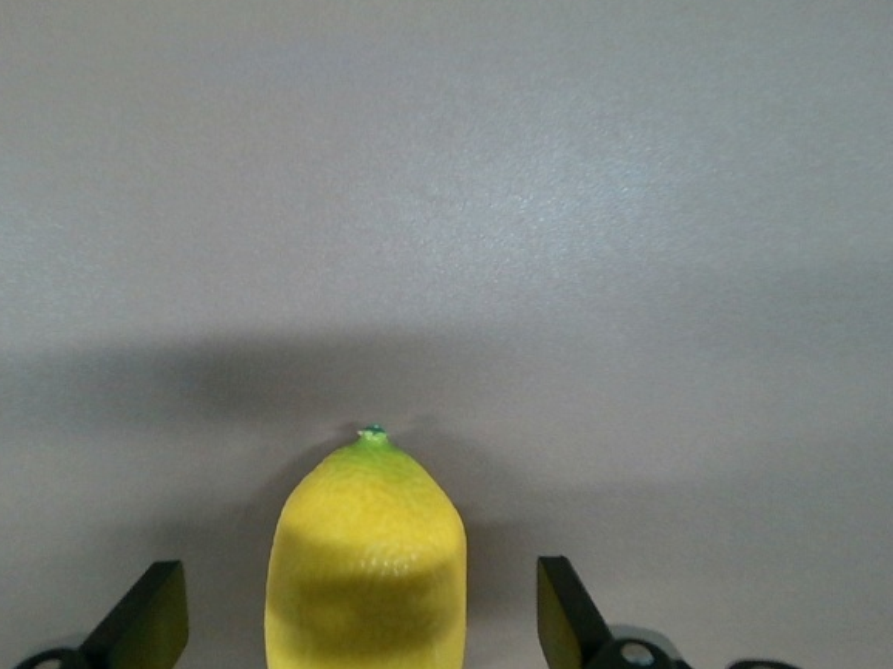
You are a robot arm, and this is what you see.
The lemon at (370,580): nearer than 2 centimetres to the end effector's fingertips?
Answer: Yes.
